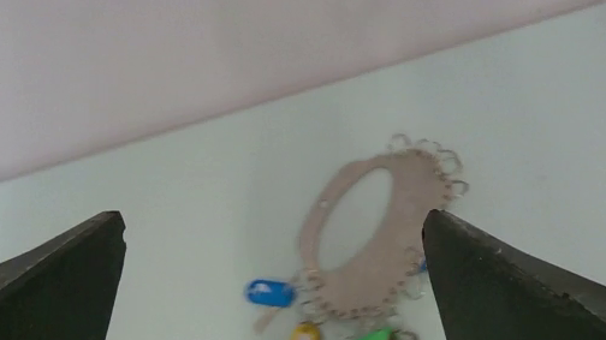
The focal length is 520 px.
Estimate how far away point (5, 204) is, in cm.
67.8
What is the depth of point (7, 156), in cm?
65.9
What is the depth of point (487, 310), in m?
0.107
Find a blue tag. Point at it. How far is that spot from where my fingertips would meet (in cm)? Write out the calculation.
Where the fingertips would meet: pixel (274, 222), depth ≈ 14.9 cm
Blue tag: pixel (273, 293), depth ≈ 46.4 cm
Ahead = object depth − fingertip depth = 46.4 − 14.9 = 31.5 cm
Right of the fingertips ≈ -0.2 cm
Down from the fingertips ≈ 10.0 cm
Total distance = √(ahead² + right² + down²) = √(31.5² + (-0.2)² + 10.0²) = 33.0 cm
